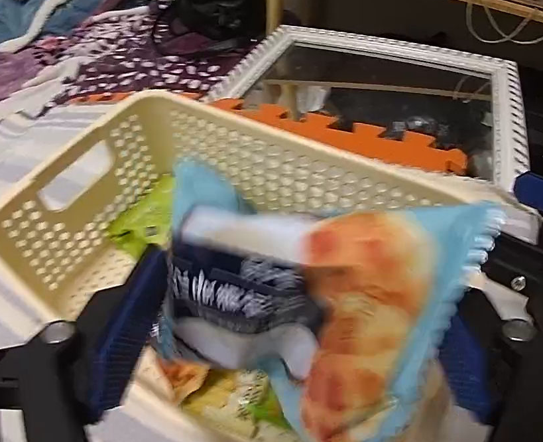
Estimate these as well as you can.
How much is the distance from point (328,109) to point (160,279), in centimeters? Digits only. 42.7
How much is the distance from point (227,247) to point (309,68), in centimeters? Digits only. 52.9
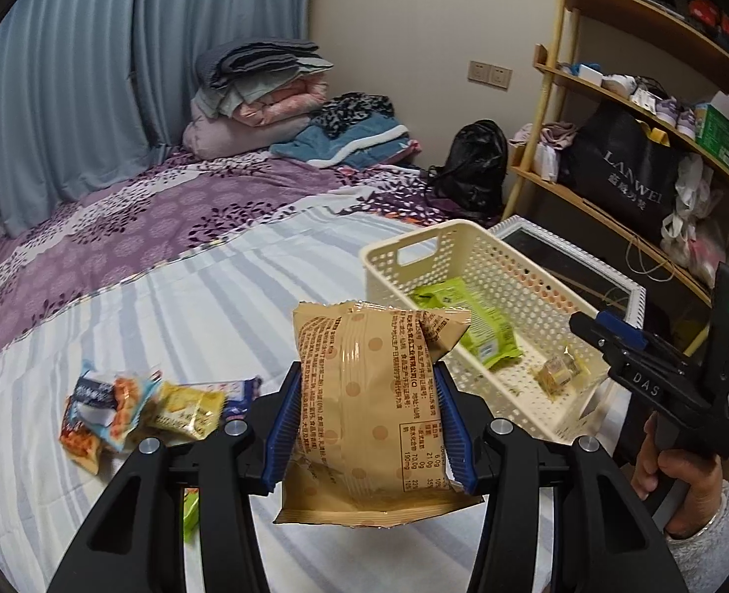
How much is the distance from point (326,331) to point (361,461), in centimeters? Digits only. 4.9
How much is the distance from point (452,285) to point (329,460), in centimeters? Digits only. 33.5
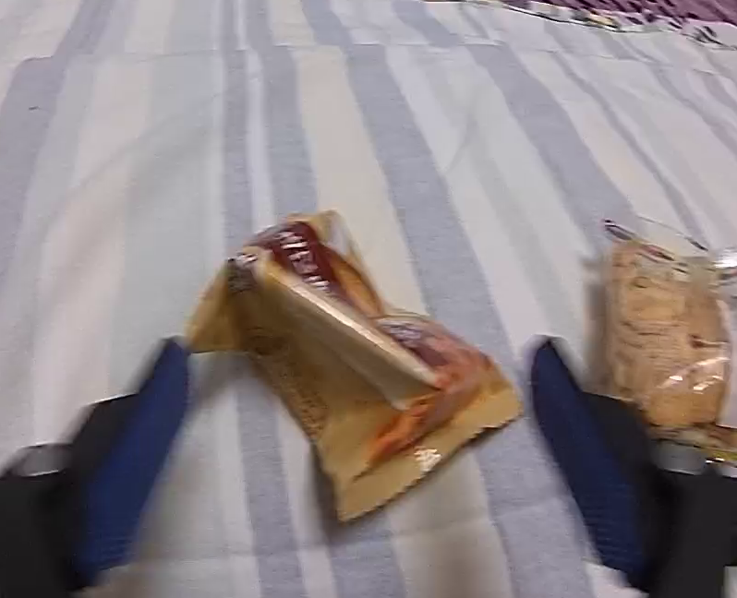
How much is the distance from point (141,124) to point (53,509), in centimeters? Digits only. 21.2
How much is the distance from point (343,23) to point (708,432), in centimeters? Digits only. 39.3
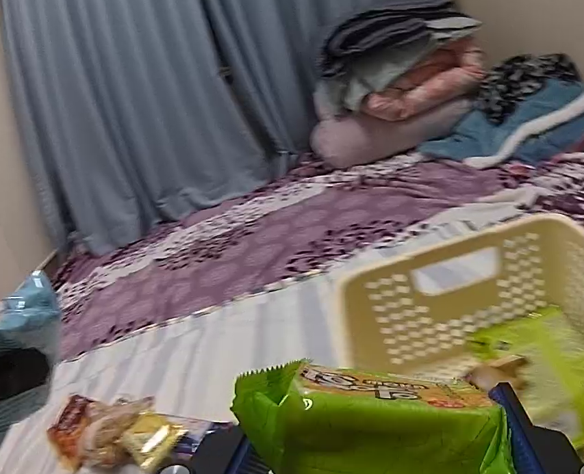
How much is the distance from point (161,63) to point (490,351), in centimeters? Digits only. 156.5
How much is the distance from point (135,279) to point (556,35), in centimeters? Digits only. 149.7
